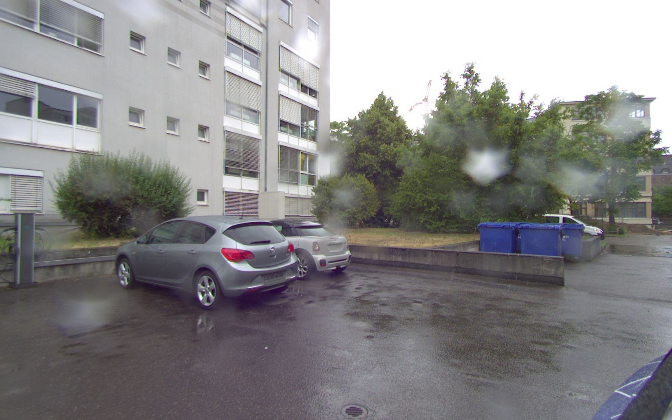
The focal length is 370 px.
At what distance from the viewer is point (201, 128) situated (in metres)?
18.5

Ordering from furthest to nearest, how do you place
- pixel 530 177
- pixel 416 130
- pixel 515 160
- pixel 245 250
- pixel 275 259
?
pixel 416 130, pixel 530 177, pixel 515 160, pixel 275 259, pixel 245 250

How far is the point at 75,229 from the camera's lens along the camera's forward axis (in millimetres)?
12576

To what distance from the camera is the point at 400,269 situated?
964 cm

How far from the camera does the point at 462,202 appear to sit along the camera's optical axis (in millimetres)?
18097

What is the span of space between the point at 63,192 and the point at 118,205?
1.30 m

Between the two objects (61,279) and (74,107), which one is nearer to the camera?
(61,279)

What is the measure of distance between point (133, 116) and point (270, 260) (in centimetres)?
1260

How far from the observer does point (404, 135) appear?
35.5m

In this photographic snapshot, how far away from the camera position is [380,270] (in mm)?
9699

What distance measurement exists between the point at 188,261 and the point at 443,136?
15.4m

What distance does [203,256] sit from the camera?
6.06 meters

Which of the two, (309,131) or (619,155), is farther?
(619,155)

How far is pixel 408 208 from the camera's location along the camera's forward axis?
19200 millimetres

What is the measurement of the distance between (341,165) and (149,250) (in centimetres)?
3149

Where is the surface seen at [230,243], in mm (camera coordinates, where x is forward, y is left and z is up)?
(5969, 1702, -525)

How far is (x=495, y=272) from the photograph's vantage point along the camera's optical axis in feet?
28.0

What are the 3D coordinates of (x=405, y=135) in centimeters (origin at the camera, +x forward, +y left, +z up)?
(3735, -703, 715)

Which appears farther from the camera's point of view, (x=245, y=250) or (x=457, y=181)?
(x=457, y=181)

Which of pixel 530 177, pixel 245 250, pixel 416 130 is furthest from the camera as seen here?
pixel 416 130

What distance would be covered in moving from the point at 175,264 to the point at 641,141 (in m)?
45.8

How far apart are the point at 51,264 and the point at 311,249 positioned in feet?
18.8

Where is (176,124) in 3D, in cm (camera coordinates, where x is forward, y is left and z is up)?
(1711, 741, 383)
